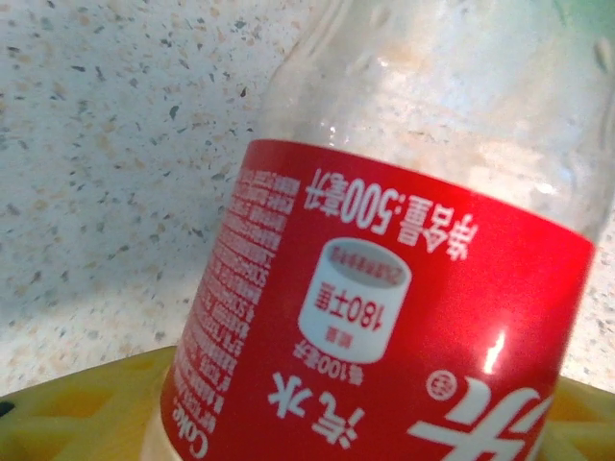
[request] Compute the depth difference, the surface at (x=137, y=244) minus the red-labelled cola bottle near (x=384, y=318). A rough figure will do.
[reply] Depth difference is 3 inches.
[request] Compute the depth difference, the surface at (x=79, y=276) minus the surface at (x=434, y=361). A rough figure will do.
[reply] Depth difference is 3 inches.
[request] Distance between the red-labelled cola bottle near (x=384, y=318) and the surface at (x=252, y=59) please
A rough figure will do.
[reply] About 4 inches.
[request] How far from the camera would you say the surface at (x=252, y=59) is? A rough figure will do.
[reply] 5 inches or so.
[request] camera to the surface at (x=135, y=305) distance pls
A rough figure will do.
[reply] The depth is 5 inches.
[request] Camera distance of the surface at (x=9, y=196)? A rough figure will do.
[reply] 5 inches from the camera.
[request] Determine the distance from the surface at (x=36, y=173) to the surface at (x=434, y=361). A rough figure will do.
[reply] Just about 5 inches.
[request] How far away does the surface at (x=36, y=173) sit from the point where this was shot? A rough figure will do.
[reply] Maybe 5 inches.
